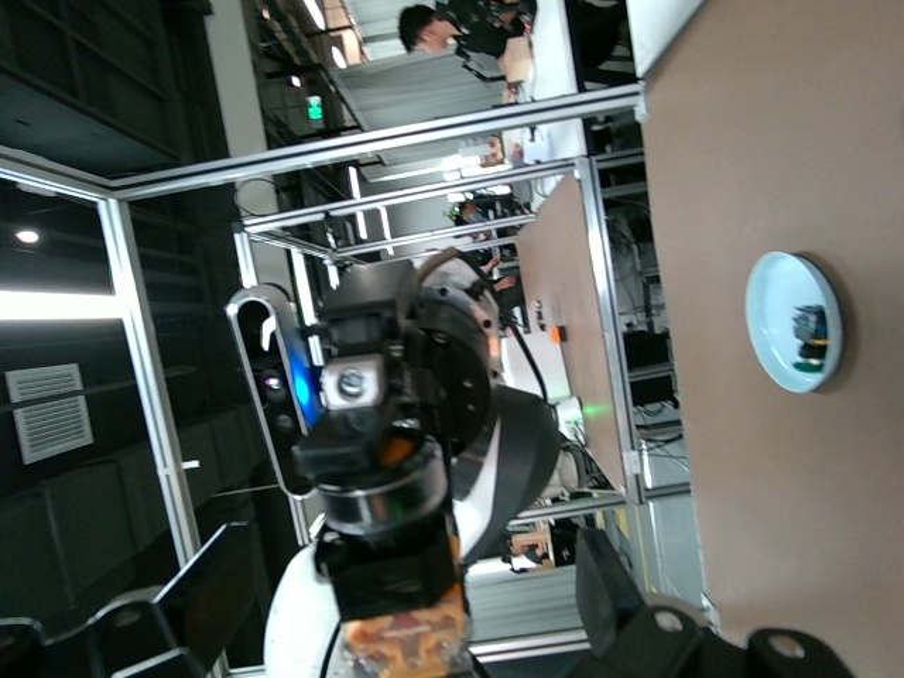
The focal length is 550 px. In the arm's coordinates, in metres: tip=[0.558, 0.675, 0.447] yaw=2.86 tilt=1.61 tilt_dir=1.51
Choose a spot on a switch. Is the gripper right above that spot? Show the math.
Switch: at (403, 637)
Spot straight below the gripper: right of the image
Offset right in the image ≈ 0.008 m, ignoring height (the point only appears left of the landing spot because of the viewpoint)
Offset up in the image ≈ 0.026 m
Image right, in the arm's axes = (cos(yaw), sin(yaw)) = (cos(2.86), sin(2.86)) = (-0.961, 0.278)
Image up, in the arm's axes = (-sin(yaw), cos(yaw)) = (-0.278, -0.961)
Move = offset right × image right + offset up × image up = 0.008 × (-0.961, 0.278) + 0.026 × (-0.278, -0.961) = (-0.015, -0.023) m
Target = tip + move = (0.558, 0.675) + (-0.015, -0.023) = (0.543, 0.652) m
Distance to move = √((-0.015)² + (-0.023)²) = 0.027 m
Lined up (within 0.02 m)? 0.027 ≥ 0.02, so no
